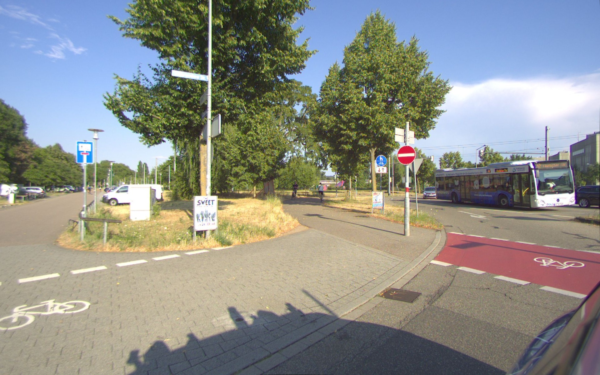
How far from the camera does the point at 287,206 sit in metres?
21.4

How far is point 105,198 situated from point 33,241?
2174cm

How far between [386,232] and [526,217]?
8.96 meters

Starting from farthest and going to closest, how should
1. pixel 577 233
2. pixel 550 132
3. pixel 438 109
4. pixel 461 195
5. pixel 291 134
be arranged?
pixel 550 132 > pixel 291 134 > pixel 461 195 > pixel 438 109 > pixel 577 233

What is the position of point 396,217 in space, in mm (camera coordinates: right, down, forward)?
(4573, 1470, 14120)

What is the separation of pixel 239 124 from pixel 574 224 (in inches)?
538

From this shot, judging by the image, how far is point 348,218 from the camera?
14186 millimetres

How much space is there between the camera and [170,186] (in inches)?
1423

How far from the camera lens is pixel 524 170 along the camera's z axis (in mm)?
18784

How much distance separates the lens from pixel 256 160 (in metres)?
27.6

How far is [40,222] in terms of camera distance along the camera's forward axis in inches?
567

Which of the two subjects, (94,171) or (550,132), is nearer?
(94,171)

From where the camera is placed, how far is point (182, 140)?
1164 centimetres

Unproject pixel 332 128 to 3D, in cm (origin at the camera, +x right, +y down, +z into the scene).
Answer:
(215, -314, 1828)

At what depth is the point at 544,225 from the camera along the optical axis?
11853 mm

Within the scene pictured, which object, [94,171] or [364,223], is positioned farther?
[94,171]

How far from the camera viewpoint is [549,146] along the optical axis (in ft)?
129

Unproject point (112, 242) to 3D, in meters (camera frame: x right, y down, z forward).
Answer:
(-4.69, 1.43, 7.92)

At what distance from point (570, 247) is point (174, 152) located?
3176 centimetres

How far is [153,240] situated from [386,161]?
1256cm

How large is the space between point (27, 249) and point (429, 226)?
12.4 metres

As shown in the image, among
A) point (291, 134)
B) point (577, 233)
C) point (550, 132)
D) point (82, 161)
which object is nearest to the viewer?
point (82, 161)
